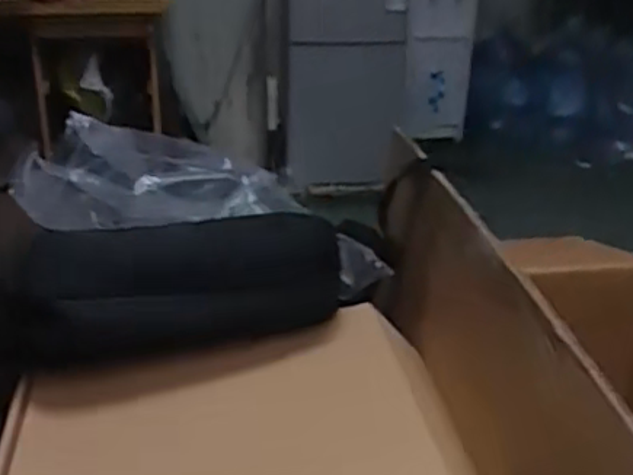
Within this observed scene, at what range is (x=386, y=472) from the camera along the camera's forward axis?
0.776 m

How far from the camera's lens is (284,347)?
728 mm

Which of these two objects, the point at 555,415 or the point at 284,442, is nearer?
the point at 284,442

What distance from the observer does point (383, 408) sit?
751mm

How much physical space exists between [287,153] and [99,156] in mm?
1918

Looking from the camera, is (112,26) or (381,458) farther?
(112,26)

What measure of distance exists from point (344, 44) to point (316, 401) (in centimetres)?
197.2

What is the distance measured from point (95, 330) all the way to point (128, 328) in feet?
0.094

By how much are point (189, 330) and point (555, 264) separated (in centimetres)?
58.5

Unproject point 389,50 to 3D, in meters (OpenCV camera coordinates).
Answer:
(0.240, -0.618, 2.700)

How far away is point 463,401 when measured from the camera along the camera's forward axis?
1.030 meters

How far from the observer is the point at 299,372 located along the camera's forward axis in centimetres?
71.8

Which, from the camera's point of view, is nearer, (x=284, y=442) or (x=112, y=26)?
(x=284, y=442)

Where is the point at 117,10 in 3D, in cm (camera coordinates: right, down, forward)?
(-45.1, -51.2, 183.1)

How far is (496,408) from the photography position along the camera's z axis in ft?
3.368

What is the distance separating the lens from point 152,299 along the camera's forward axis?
66.5 centimetres

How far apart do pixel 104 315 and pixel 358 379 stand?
0.761ft

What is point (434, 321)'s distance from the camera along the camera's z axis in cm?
92.7

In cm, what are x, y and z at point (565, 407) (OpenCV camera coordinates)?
(29.7, 20.2, 97.9)

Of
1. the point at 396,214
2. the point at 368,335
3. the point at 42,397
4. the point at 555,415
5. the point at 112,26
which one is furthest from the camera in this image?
the point at 112,26

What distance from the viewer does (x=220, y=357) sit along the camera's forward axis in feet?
2.312

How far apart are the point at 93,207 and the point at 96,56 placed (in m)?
1.092

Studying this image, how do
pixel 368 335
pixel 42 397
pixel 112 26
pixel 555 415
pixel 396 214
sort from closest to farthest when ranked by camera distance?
1. pixel 42 397
2. pixel 368 335
3. pixel 396 214
4. pixel 555 415
5. pixel 112 26
